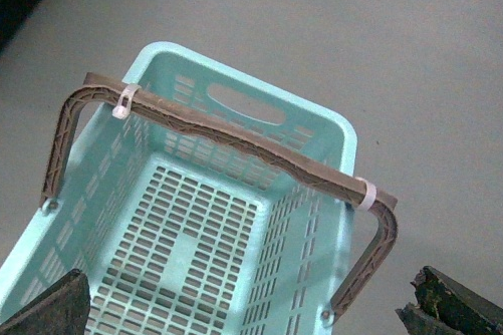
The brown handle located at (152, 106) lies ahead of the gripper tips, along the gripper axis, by 8 in.
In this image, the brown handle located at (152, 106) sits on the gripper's left.
